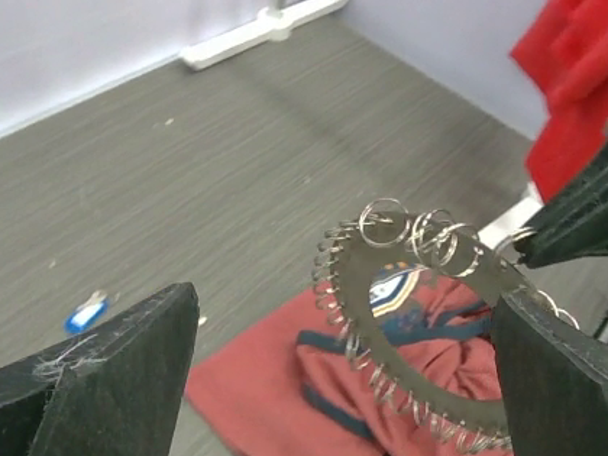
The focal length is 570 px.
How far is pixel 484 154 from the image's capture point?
0.822m

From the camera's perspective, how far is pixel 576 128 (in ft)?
1.816

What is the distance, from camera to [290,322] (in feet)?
1.991

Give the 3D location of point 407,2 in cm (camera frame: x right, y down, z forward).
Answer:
(17.7, -38.5, 95.5)

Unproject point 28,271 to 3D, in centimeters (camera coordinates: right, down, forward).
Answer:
(-29.1, 4.6, 62.3)

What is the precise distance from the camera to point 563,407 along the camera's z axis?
9.6 cm

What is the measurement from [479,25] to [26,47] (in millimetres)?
644

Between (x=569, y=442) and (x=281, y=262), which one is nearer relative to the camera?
(x=569, y=442)

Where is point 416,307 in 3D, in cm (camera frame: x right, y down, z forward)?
(11.6, 8.2, 57.8)

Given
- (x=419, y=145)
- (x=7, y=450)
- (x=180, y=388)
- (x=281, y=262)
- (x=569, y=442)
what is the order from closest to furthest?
(x=7, y=450) < (x=569, y=442) < (x=180, y=388) < (x=281, y=262) < (x=419, y=145)

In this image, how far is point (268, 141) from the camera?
2.592ft

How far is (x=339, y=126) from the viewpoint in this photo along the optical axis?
826 mm

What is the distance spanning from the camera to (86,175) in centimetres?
71.8

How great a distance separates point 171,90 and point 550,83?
520 mm

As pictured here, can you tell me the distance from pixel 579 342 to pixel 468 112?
2.747ft

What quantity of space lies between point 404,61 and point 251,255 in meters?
0.537

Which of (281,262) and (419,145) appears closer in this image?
(281,262)

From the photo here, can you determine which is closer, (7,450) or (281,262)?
(7,450)

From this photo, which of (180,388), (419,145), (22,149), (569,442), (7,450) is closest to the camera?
(7,450)

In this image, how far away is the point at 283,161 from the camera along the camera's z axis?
768 mm

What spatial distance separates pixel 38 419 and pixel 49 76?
79.3 cm

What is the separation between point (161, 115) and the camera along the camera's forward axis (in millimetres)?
801

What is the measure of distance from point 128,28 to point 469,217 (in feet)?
1.790
